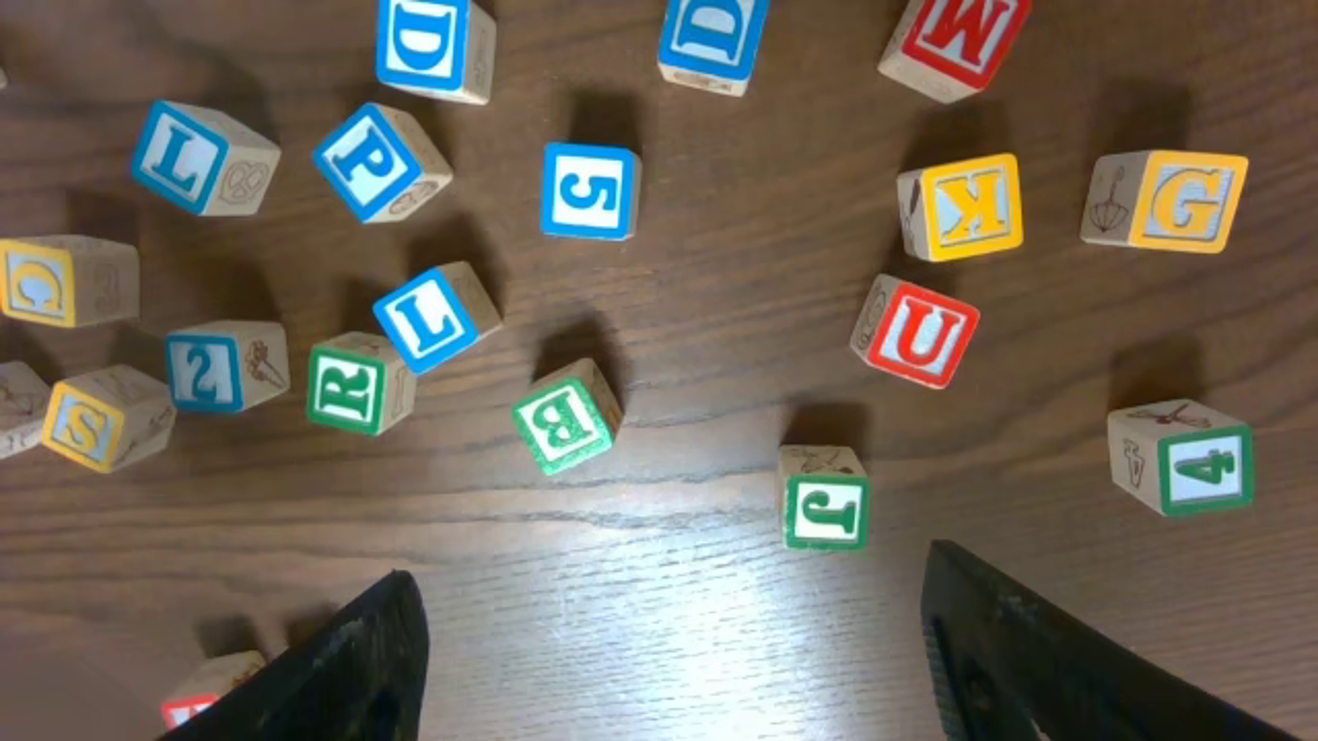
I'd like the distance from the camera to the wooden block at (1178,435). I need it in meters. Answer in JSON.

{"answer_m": 0.228}

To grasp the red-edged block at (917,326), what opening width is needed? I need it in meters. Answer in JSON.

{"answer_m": 0.037}

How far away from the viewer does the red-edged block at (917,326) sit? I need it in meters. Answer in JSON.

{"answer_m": 0.226}

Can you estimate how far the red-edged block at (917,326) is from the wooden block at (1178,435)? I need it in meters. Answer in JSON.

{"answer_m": 0.099}

